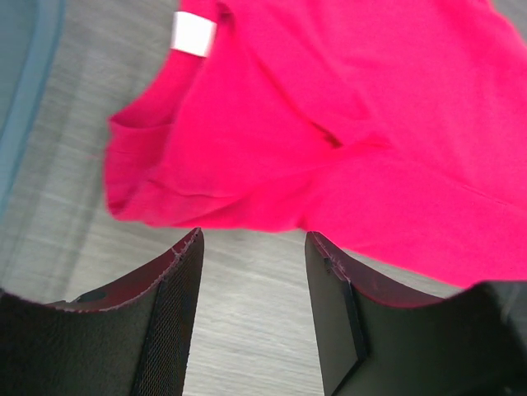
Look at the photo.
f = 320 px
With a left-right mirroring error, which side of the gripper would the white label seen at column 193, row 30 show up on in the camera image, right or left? Right.
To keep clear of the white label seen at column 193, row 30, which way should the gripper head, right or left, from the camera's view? Right.
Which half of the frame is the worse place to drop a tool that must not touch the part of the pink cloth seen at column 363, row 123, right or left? Right.
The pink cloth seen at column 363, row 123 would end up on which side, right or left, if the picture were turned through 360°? Right.
